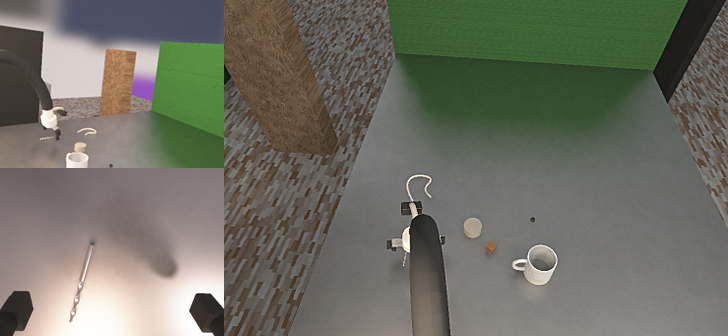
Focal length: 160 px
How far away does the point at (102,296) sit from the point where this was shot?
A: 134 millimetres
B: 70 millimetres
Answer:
A
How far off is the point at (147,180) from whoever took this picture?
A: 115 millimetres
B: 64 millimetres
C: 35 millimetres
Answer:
A
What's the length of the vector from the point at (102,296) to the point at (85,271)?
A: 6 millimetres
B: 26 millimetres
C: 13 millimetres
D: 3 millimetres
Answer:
B
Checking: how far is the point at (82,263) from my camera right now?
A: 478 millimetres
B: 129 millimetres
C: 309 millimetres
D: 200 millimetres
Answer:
B
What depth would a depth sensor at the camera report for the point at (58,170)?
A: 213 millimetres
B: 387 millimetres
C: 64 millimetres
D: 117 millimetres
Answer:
D
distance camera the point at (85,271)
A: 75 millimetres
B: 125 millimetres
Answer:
B
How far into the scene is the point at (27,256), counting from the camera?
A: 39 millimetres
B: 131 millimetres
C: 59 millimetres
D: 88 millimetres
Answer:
B
